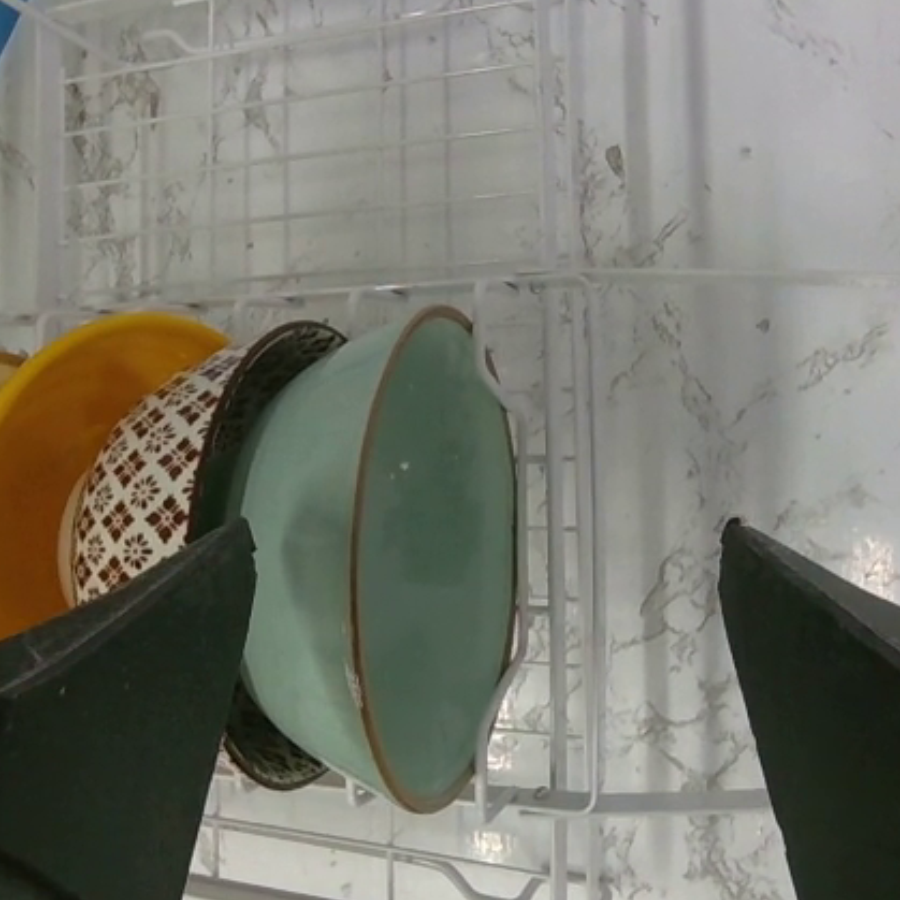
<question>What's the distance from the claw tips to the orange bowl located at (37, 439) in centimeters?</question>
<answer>11.8</answer>
